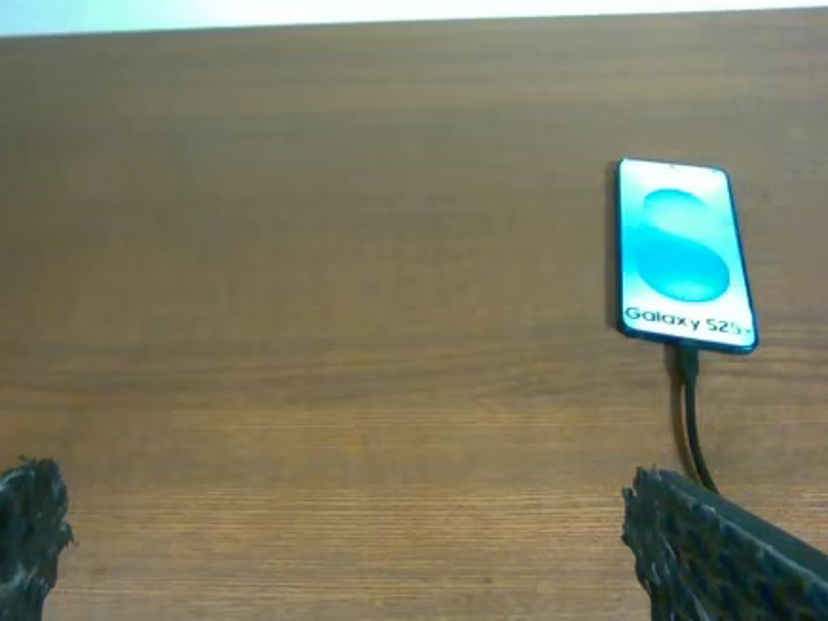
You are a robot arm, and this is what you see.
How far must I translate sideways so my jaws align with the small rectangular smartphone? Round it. 20 centimeters right
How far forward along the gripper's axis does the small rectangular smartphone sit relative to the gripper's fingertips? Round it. 27 centimeters
